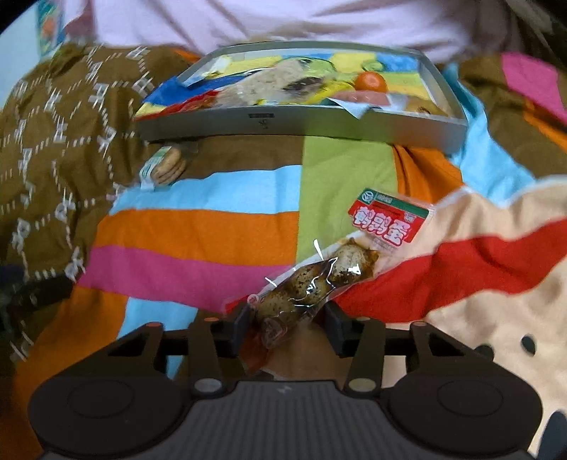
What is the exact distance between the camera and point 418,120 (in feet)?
0.577

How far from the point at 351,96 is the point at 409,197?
4.03 inches

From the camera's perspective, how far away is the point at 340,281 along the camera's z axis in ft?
0.479

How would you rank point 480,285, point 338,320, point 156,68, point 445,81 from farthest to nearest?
point 156,68
point 445,81
point 480,285
point 338,320

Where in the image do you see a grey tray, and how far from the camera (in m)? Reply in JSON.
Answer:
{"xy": [301, 124], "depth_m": 0.211}

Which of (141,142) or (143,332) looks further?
(141,142)

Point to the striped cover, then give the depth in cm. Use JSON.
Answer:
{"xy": [198, 230], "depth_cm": 19.6}

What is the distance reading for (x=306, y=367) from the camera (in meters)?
0.133

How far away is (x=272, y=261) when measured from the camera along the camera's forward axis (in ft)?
0.619

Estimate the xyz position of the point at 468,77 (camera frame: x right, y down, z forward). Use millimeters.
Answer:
(214, -199, 203)

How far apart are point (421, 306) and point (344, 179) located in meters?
0.111

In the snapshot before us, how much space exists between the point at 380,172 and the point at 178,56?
1.198ft

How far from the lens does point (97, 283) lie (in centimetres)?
18.1

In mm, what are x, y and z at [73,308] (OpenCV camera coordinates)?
(-183, 53, 166)

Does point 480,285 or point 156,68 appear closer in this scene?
point 480,285

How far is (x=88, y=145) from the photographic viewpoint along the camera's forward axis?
8.58 inches

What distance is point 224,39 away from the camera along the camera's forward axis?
13.60 inches

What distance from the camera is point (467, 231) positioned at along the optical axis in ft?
0.524

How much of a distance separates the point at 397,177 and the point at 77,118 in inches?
14.30
